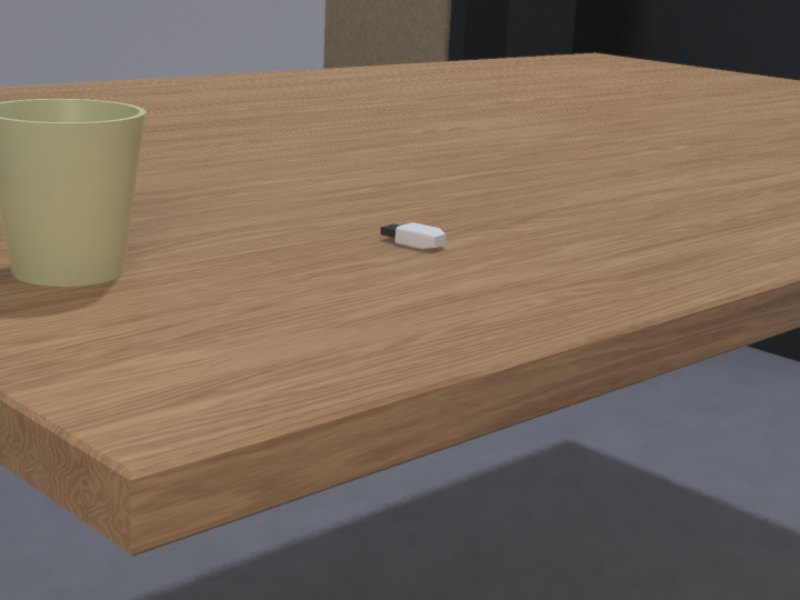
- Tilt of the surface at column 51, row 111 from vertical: 9°
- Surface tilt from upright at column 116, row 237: 8°
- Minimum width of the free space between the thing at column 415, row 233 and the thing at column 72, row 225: 5.8 inches
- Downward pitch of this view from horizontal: 17°
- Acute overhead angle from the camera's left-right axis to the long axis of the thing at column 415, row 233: 37°
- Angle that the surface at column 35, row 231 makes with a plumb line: 8°
